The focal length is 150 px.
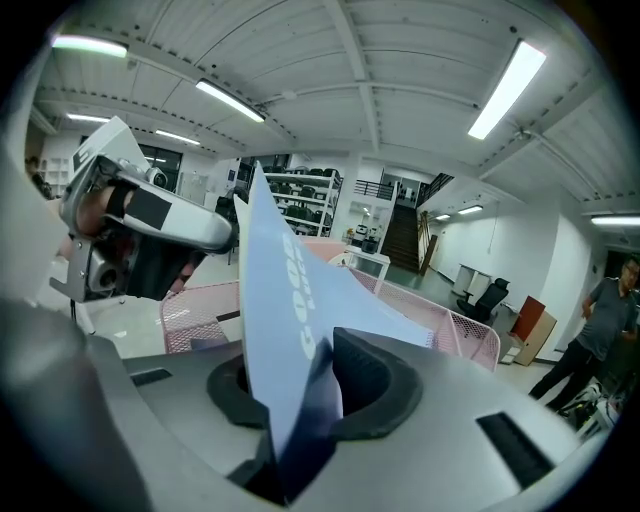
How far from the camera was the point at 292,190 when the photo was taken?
3188 mm

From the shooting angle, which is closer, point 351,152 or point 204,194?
point 351,152

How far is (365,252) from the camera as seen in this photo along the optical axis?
2.467 metres

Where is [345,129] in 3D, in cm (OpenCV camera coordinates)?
(51.9, -232.0, 233.3)

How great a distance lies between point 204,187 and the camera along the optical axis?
4561 millimetres

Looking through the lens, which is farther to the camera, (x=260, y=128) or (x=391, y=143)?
(x=260, y=128)

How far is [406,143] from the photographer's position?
2.154m

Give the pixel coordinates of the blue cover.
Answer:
[284,299]

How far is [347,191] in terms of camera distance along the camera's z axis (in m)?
2.865

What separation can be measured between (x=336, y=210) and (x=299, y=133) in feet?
6.451

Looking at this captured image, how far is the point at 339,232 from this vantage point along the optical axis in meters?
3.048

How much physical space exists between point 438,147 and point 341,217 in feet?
7.337

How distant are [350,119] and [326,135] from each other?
2.729 ft

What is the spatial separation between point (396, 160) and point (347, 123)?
3.697ft

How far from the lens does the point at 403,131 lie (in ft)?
6.121

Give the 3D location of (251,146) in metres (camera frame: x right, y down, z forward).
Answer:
(-2.002, -3.241, 3.795)

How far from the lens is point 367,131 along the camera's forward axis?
7.249 ft

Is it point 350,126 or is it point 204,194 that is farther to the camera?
point 204,194
